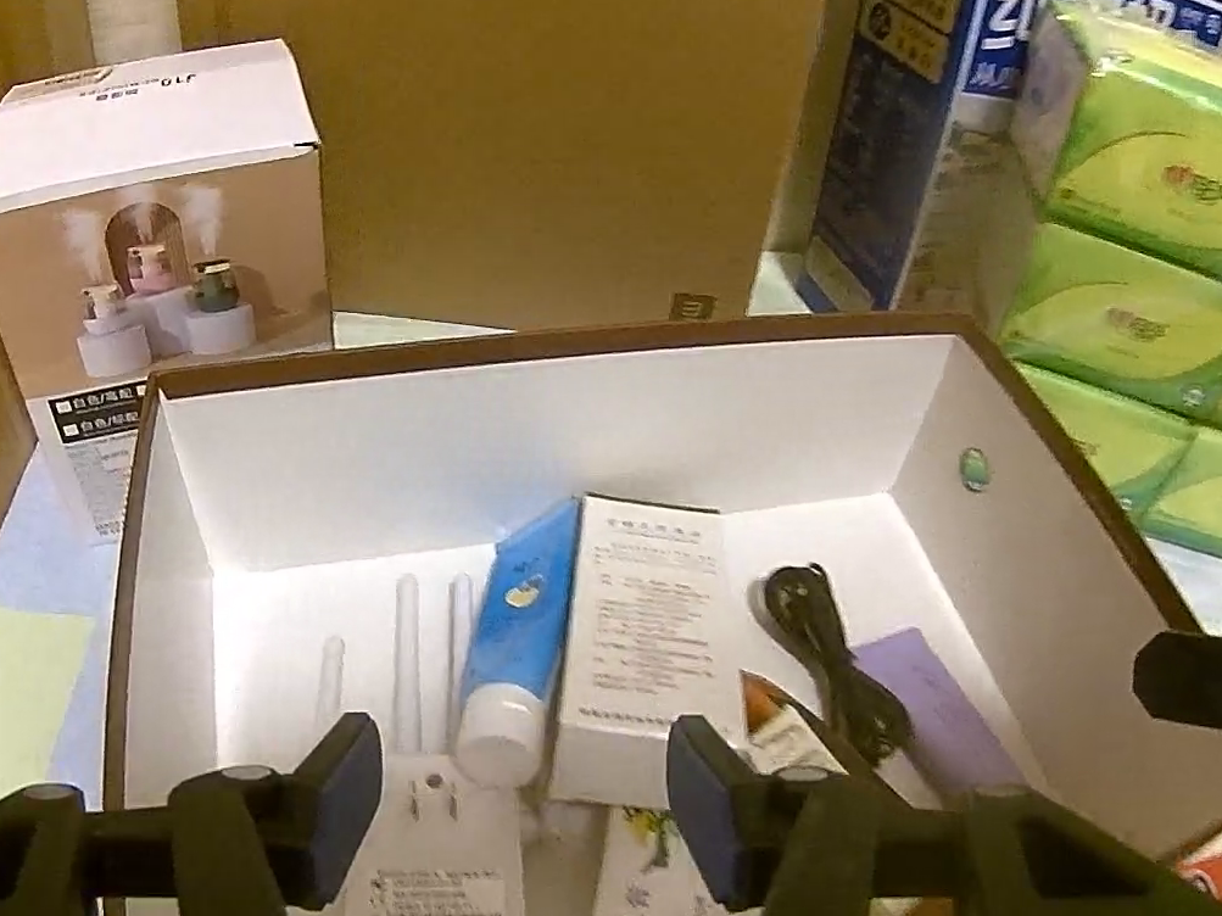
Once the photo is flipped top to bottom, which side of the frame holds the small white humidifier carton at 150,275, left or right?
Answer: Left.
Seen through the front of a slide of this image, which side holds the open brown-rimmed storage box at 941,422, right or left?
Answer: Right.
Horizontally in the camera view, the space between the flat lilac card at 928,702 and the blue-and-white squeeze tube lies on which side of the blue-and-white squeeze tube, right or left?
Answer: Right.
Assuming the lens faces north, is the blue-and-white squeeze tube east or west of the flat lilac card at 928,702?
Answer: West.
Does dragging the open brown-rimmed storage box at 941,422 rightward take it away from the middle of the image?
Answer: Yes.
